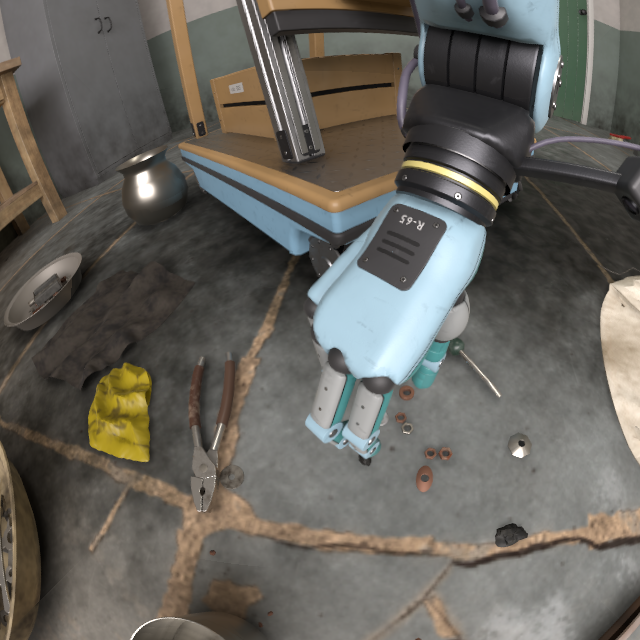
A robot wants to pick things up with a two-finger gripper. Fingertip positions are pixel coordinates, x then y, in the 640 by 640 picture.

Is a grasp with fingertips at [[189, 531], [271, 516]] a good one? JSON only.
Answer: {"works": false, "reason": "misses"}

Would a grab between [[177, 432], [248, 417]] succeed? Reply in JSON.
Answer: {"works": true}

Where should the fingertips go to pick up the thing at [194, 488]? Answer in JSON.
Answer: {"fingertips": [[182, 428], [239, 425]]}

